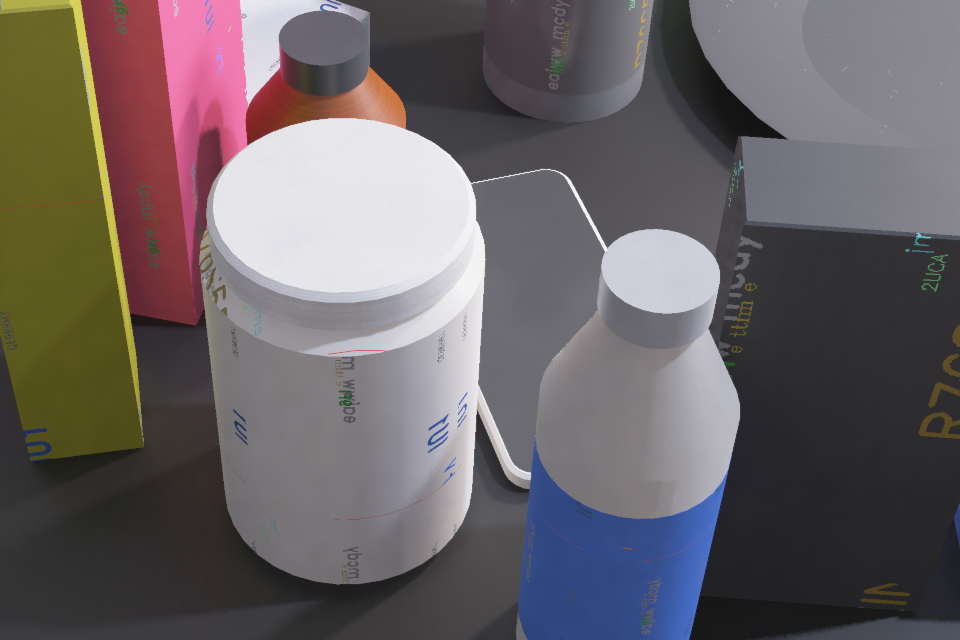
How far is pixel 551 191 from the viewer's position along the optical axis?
0.69 meters

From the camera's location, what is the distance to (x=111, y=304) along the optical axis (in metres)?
0.55

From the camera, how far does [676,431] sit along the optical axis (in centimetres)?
44.9

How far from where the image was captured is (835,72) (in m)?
0.76

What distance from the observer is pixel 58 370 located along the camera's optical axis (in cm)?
56.5

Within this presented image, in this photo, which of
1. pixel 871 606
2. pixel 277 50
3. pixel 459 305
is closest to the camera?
pixel 459 305

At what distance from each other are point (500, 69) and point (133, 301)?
191 mm

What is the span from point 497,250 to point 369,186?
0.563 ft

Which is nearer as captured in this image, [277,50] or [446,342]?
[446,342]

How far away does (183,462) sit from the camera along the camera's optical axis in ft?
1.96

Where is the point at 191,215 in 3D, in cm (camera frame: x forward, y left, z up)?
(61.1, 10.2, 3.7)

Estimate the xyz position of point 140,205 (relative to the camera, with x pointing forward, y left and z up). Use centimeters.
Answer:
(60.2, 11.8, 4.0)

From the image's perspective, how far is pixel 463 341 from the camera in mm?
506

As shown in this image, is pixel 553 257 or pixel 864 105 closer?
pixel 553 257

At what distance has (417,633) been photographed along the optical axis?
555 mm

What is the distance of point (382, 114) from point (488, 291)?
0.09 metres

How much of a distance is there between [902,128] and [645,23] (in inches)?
4.67
